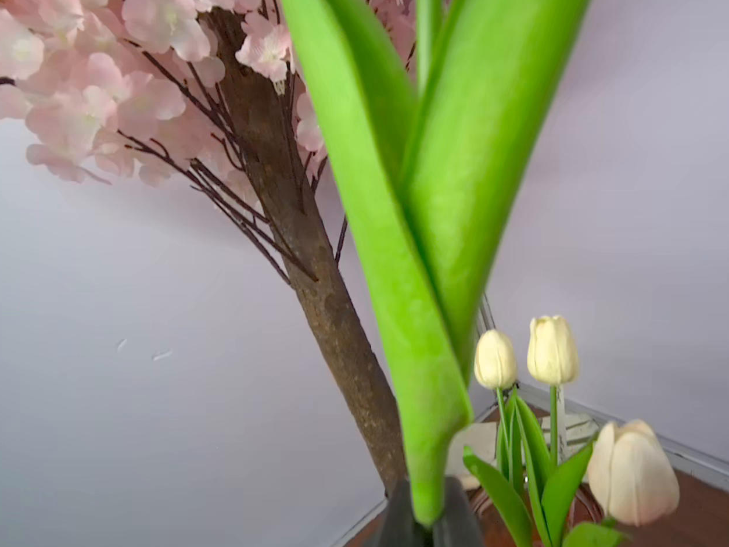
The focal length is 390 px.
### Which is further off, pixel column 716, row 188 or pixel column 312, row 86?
Pixel column 716, row 188, I'd say.

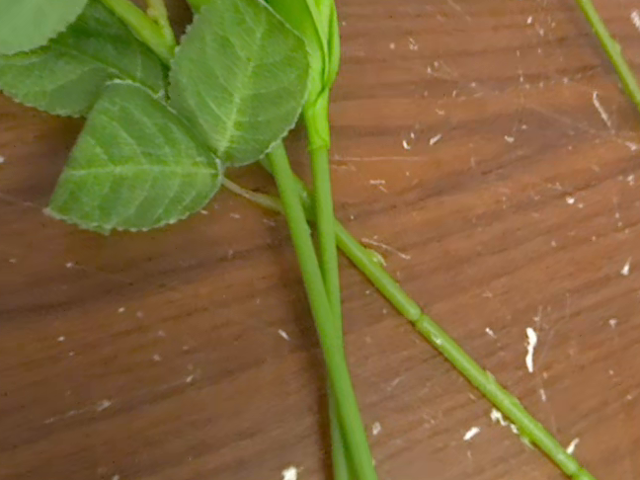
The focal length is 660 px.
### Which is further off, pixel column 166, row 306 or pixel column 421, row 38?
Pixel column 421, row 38, I'd say.

